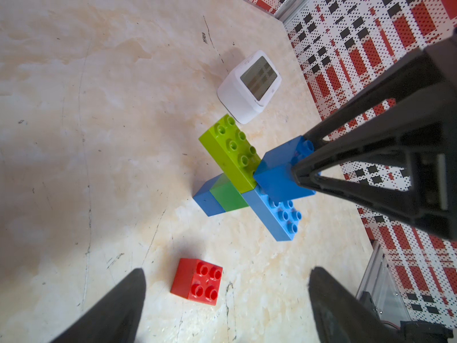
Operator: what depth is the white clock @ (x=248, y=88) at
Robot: 30.0cm
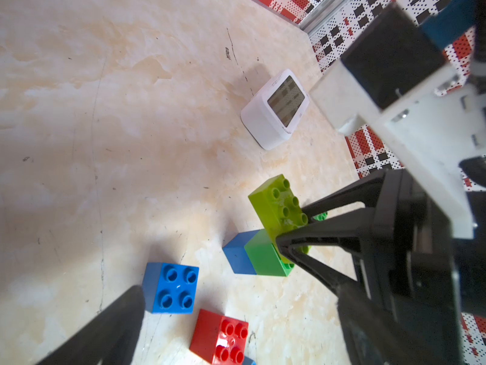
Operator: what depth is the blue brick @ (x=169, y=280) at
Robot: 15.1cm
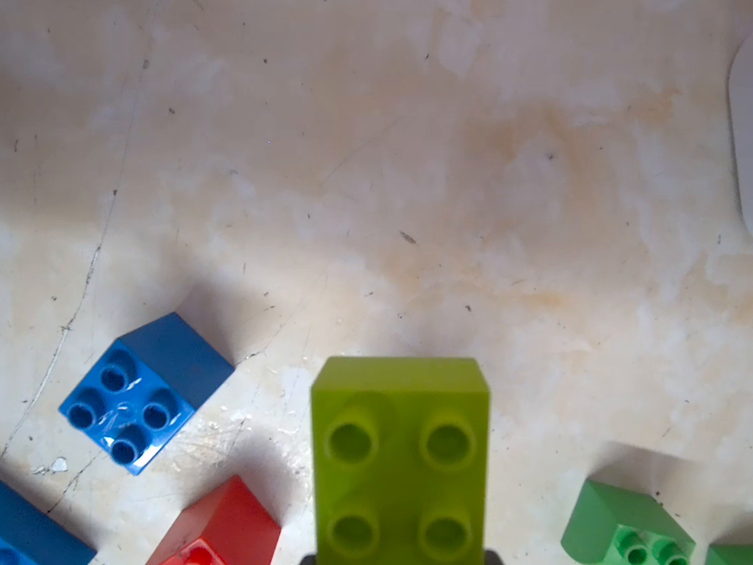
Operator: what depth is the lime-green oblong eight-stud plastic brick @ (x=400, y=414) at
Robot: 7.6cm
